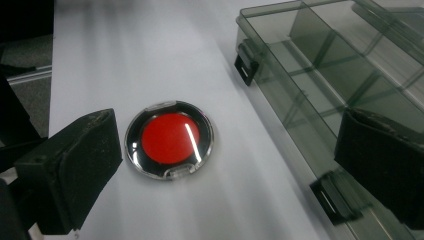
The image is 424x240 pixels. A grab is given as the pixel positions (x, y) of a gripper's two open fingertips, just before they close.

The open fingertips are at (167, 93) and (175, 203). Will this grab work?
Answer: Yes

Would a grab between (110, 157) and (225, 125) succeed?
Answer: Yes

